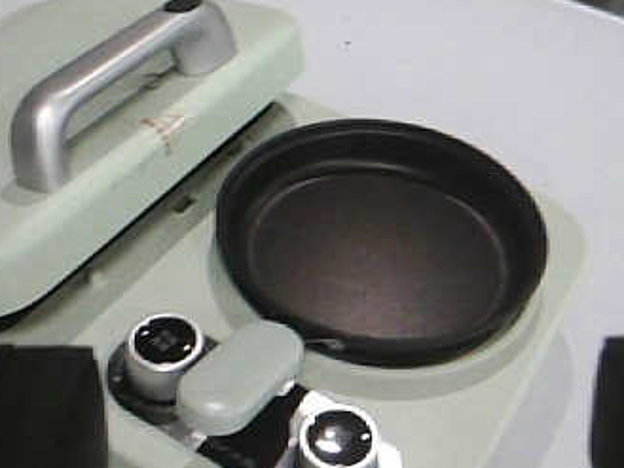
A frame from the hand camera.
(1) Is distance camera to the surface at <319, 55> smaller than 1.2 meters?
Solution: yes
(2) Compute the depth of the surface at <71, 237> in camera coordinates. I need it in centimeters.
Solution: The depth is 40.1 centimeters.
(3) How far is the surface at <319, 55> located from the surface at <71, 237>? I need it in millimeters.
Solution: About 361 millimeters apart.
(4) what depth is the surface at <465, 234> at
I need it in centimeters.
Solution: It's 49.3 centimeters away.
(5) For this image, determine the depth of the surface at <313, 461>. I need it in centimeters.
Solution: The surface at <313, 461> sits about 36.1 centimeters away.
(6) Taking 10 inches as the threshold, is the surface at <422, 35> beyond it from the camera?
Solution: yes
